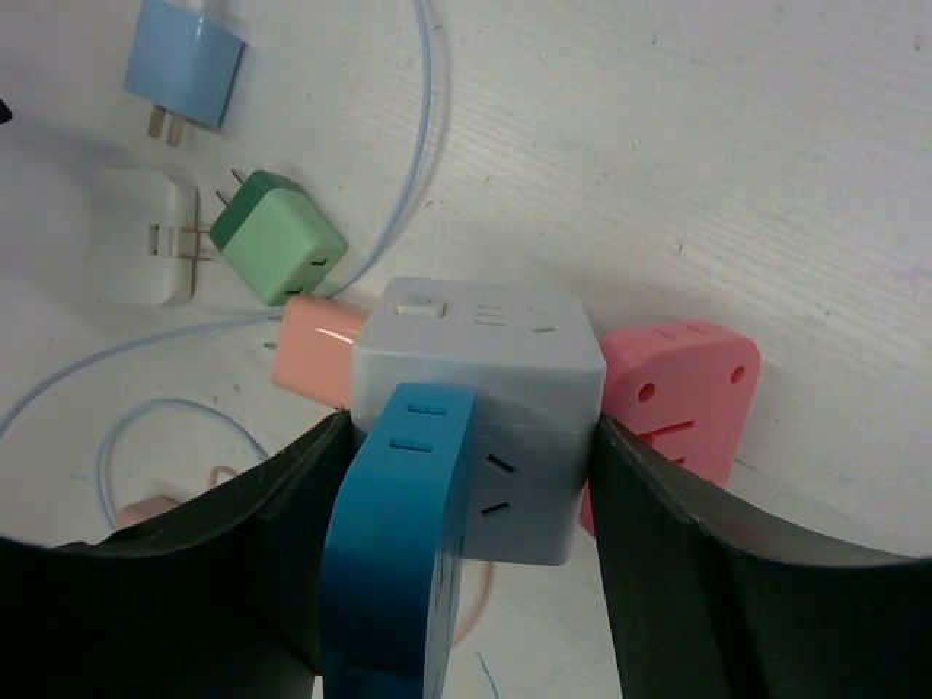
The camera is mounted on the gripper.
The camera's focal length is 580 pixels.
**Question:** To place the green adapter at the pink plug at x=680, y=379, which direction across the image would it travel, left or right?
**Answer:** right

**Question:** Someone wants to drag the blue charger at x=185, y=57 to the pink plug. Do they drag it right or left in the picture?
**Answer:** right

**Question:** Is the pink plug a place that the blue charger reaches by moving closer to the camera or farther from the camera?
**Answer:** closer

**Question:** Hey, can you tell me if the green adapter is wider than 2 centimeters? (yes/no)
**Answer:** yes

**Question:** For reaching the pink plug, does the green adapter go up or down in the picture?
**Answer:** down

